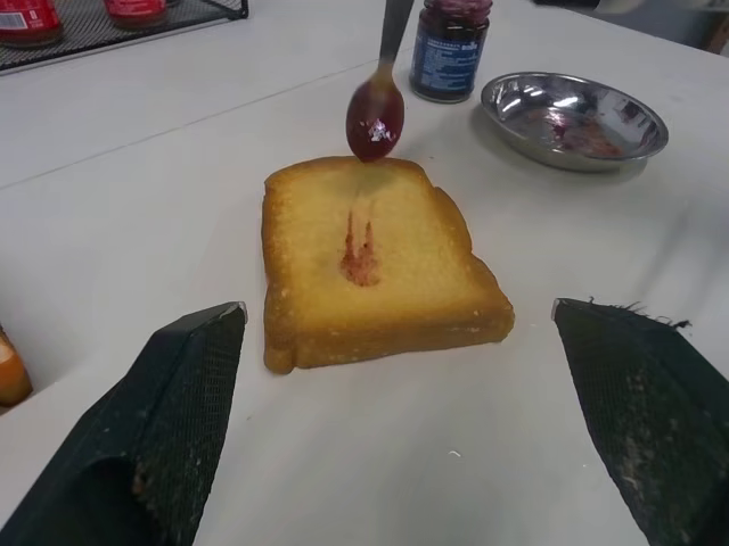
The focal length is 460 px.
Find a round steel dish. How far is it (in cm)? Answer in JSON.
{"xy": [574, 118], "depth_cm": 37.9}
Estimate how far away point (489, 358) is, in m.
0.211
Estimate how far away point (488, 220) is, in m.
0.284
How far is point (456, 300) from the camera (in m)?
0.212
